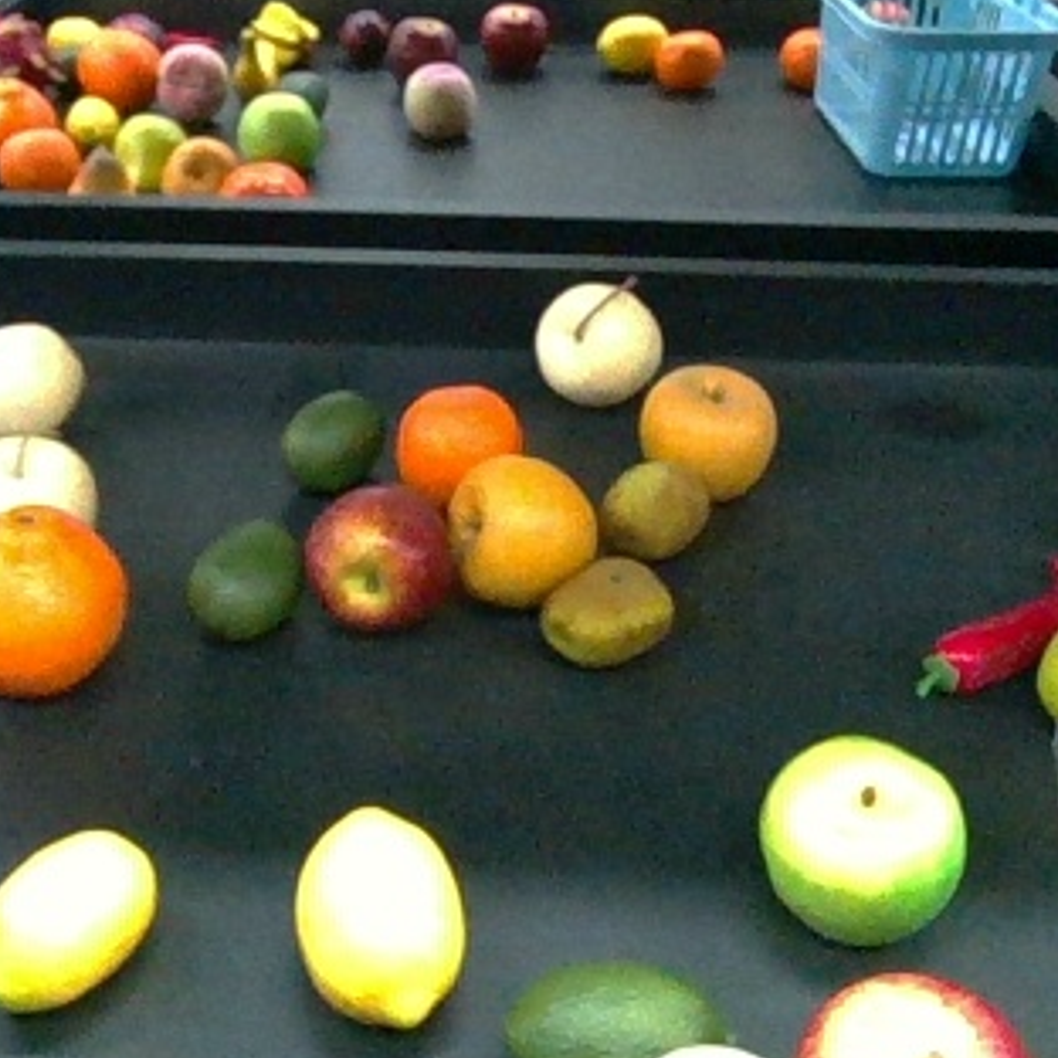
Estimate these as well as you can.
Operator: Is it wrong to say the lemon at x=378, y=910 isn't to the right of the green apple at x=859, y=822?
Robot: no
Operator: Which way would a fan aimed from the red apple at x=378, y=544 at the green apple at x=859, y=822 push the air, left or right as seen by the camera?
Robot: right
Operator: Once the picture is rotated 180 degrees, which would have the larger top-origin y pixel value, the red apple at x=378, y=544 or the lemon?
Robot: the red apple
